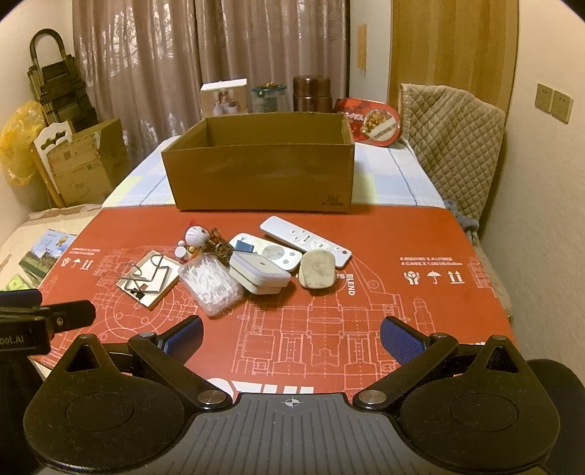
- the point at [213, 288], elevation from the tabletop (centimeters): 2.3
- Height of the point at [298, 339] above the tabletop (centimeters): 0.0
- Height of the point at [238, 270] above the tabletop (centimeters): 4.7
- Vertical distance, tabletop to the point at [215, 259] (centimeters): 2.7
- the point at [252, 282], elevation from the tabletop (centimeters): 4.3
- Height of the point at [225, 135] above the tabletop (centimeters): 8.0
